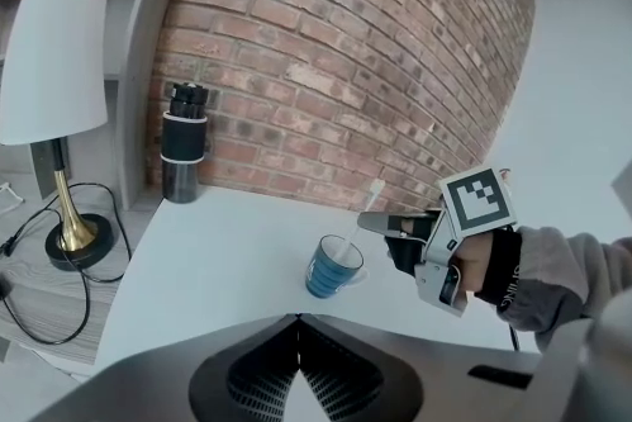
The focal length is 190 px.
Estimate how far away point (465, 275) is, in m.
0.170
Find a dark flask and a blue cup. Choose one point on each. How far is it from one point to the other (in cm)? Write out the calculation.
Dark flask: at (183, 141), depth ≈ 31.5 cm
Blue cup: at (333, 268), depth ≈ 26.7 cm
Difference across the image ≈ 34.7 cm
Depth difference = 31.5 - 26.7 = 4.8 cm
Distance = √(difference across the image² + depth difference²) = √(34.7² + 4.8²) = 35.0 cm
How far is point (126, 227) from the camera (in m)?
0.308
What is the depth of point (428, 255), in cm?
18.0
